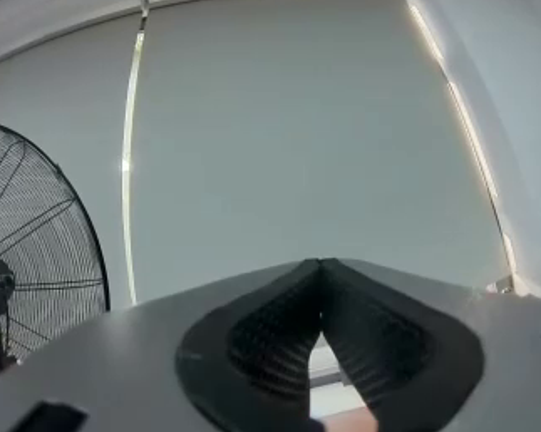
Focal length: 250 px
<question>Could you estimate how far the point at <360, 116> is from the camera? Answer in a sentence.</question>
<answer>From the lens, the point at <360, 116> is about 1090 millimeters away.</answer>
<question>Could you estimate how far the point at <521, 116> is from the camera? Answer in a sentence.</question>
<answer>From the lens, the point at <521, 116> is about 831 millimeters away.</answer>
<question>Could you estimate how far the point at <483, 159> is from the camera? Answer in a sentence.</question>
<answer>From the lens, the point at <483, 159> is about 1033 millimeters away.</answer>
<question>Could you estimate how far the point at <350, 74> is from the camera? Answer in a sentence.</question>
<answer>From the lens, the point at <350, 74> is about 1107 millimeters away.</answer>
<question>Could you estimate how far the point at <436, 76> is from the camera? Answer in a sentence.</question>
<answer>From the lens, the point at <436, 76> is about 1072 millimeters away.</answer>
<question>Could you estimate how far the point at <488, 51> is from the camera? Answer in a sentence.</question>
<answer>From the lens, the point at <488, 51> is about 860 millimeters away.</answer>
